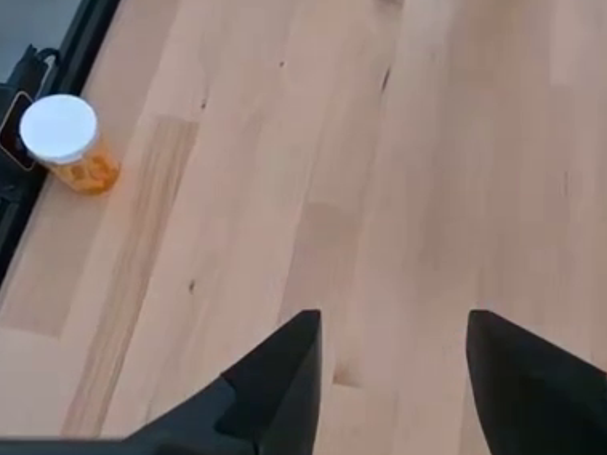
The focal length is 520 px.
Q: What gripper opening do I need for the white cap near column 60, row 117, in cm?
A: 4.6
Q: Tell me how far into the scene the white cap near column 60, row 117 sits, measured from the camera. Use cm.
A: 32.8
